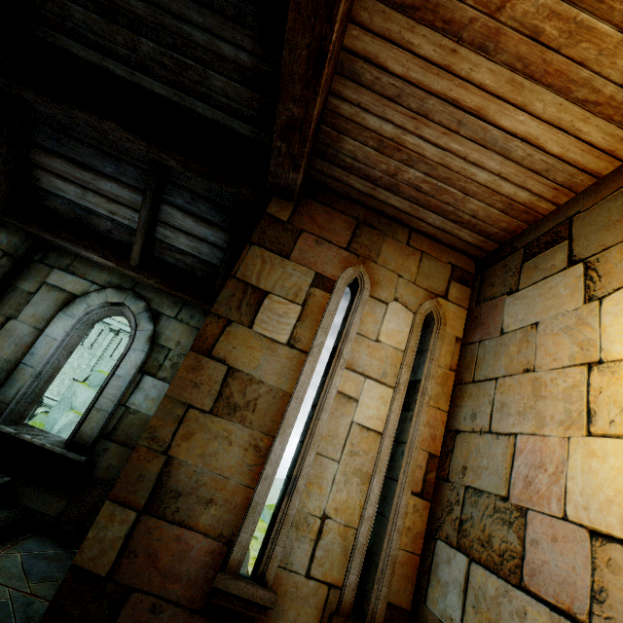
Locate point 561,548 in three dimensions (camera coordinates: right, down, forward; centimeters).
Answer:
(138, 131, 172)

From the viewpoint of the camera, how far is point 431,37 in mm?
2158

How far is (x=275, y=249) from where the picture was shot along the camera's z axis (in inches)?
132

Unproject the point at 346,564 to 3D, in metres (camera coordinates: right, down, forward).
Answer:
(0.28, 2.08, 2.56)

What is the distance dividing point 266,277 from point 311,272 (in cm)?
50

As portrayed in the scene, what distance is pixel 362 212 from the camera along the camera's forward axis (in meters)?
3.77

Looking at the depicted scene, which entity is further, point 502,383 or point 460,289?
point 460,289

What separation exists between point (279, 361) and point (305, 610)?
1939 mm

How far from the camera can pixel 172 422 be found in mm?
2629

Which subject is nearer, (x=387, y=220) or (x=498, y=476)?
(x=498, y=476)

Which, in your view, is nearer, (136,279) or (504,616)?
(504,616)

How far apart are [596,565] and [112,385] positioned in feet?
15.9

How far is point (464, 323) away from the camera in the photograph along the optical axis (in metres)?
3.56

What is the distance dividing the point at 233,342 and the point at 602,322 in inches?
110

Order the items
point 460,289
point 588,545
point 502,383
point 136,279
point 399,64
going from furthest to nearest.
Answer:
point 136,279
point 460,289
point 502,383
point 399,64
point 588,545

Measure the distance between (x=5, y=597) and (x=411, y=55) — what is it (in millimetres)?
5349

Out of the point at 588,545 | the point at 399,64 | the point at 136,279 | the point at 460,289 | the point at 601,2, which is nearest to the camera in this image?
the point at 588,545

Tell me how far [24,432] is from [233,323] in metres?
3.18

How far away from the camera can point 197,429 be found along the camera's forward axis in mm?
2650

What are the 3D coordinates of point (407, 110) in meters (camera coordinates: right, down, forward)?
(0.81, -1.70, 2.63)

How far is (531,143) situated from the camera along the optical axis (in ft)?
8.25

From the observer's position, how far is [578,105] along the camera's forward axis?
220 centimetres

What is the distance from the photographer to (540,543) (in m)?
1.83
